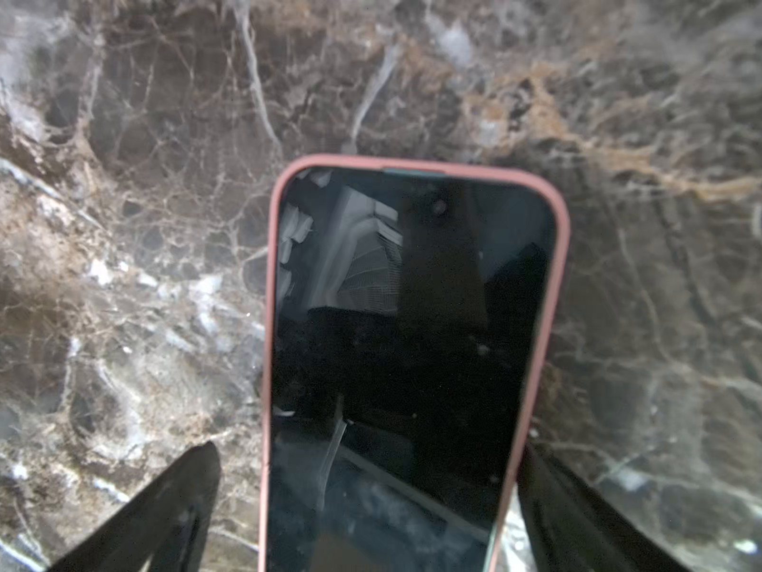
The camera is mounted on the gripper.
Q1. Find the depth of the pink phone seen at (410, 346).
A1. Approximately 3.6 in

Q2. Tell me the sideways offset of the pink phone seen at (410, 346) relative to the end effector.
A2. Right 0.5 in

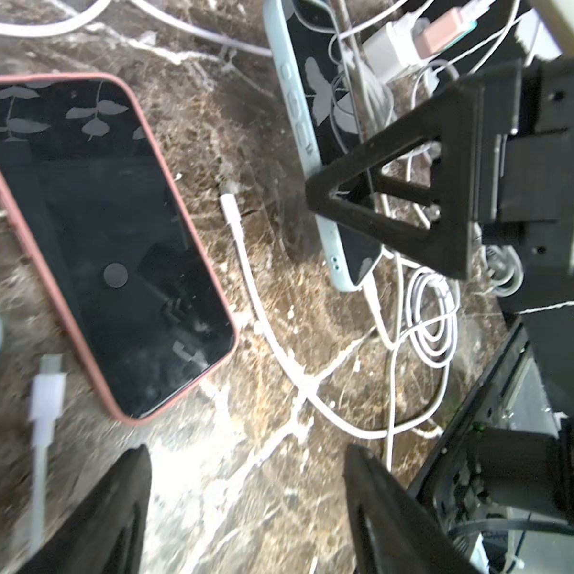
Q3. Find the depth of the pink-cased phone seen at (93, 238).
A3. Approximately 5.8 in

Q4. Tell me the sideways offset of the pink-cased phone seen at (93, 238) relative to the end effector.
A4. Left 2.7 in

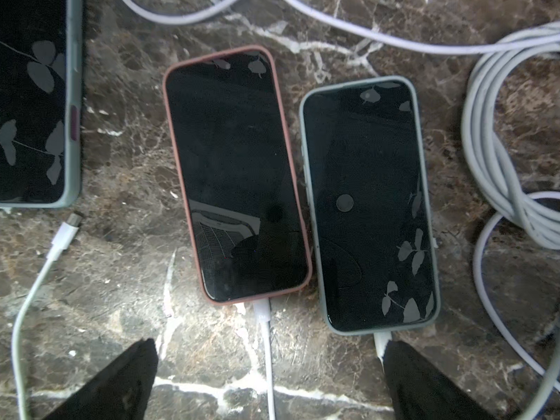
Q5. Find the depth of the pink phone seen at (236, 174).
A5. Approximately 6.0 in

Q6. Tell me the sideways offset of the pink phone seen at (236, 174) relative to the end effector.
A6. Left 0.8 in

